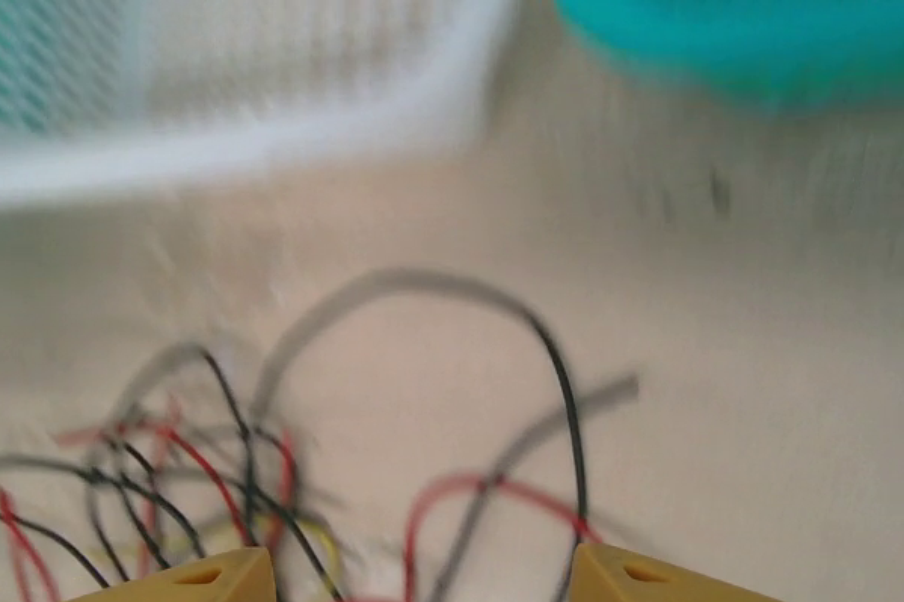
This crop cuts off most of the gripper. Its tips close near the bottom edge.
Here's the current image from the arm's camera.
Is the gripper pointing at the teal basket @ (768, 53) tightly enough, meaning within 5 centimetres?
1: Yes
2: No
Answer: 2
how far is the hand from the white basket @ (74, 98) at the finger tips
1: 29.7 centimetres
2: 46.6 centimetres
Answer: 1
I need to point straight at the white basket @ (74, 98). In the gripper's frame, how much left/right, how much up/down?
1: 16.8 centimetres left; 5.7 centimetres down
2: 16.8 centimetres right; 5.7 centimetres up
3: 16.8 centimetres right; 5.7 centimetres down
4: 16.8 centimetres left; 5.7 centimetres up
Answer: 4
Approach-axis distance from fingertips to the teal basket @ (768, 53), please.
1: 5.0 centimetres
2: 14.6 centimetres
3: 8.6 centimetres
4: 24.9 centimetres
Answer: 1
